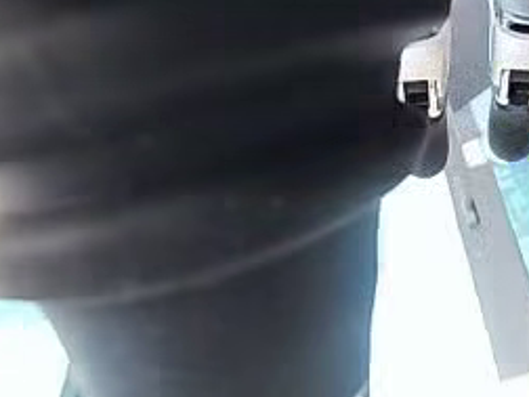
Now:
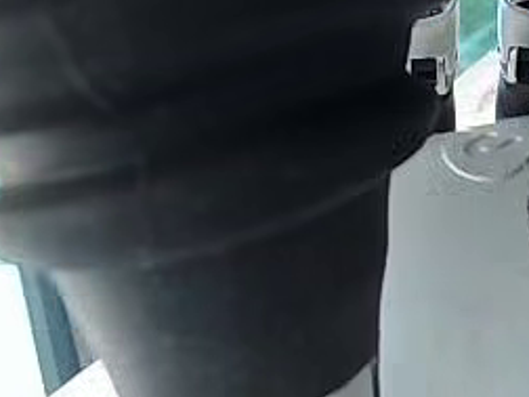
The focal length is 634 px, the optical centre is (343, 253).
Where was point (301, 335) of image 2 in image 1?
on the gripper
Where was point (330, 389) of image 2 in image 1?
on the gripper
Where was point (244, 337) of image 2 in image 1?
on the gripper
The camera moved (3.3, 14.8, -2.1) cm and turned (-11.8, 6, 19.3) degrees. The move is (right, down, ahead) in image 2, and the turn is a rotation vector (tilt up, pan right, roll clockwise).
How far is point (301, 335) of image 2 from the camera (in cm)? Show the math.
Same point in image 1: it moves with the camera, so can't triangulate
Depth by eye ≈ 6.2 cm
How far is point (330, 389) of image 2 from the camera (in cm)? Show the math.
Same point in image 1: it moves with the camera, so can't triangulate
Depth by eye ≈ 6.6 cm
